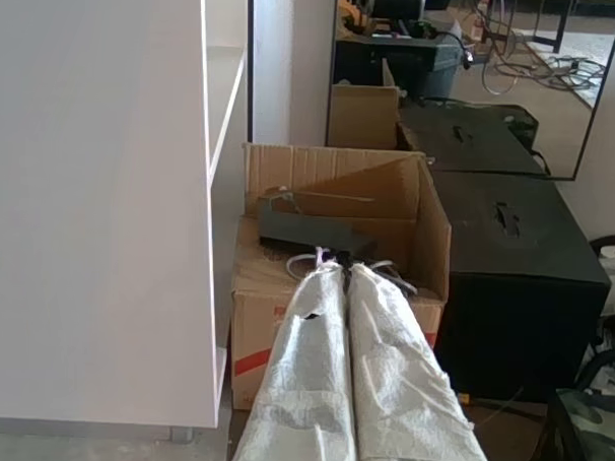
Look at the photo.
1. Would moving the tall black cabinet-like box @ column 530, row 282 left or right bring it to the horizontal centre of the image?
left
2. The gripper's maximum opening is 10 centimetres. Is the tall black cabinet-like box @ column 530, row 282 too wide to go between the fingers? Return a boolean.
true
